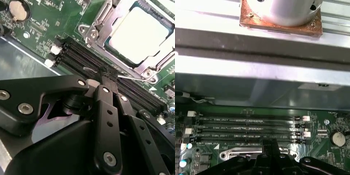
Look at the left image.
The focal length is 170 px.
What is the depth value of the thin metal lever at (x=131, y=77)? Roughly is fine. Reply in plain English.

The distance between the lens and the thin metal lever at (x=131, y=77) is 19 centimetres.

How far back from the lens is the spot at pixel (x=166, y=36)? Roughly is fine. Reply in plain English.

From where the picture was taken, the spot at pixel (x=166, y=36) is about 14 centimetres away.

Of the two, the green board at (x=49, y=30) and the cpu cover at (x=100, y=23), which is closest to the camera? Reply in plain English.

Of the green board at (x=49, y=30) and the cpu cover at (x=100, y=23), the camera is closer to the cpu cover.

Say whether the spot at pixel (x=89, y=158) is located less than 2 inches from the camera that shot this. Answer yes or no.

No.

